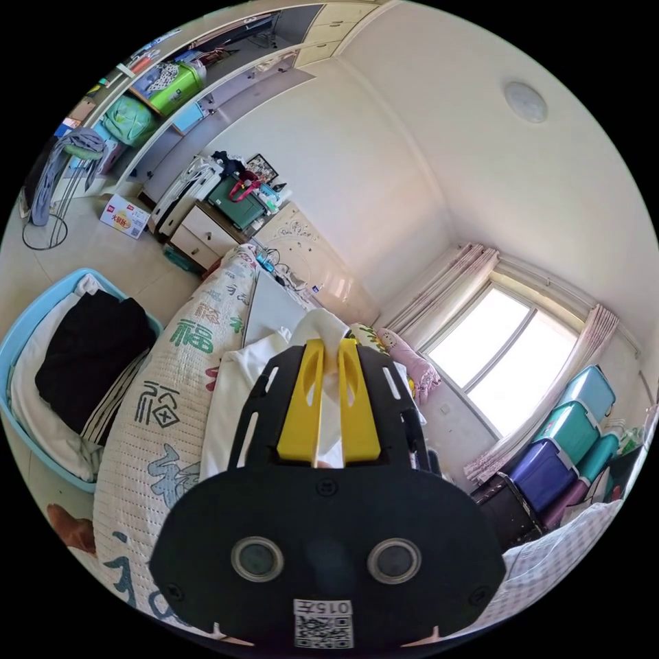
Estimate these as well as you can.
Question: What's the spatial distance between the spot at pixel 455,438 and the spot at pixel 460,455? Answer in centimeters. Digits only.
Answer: 22.3

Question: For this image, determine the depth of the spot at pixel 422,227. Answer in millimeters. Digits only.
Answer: 2882

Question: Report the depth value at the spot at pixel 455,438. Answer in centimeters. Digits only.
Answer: 184.5

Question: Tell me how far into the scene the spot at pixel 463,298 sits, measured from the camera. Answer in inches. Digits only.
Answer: 103.9

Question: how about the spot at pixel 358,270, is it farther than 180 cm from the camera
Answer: Yes

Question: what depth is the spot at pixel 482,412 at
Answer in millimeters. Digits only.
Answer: 1860

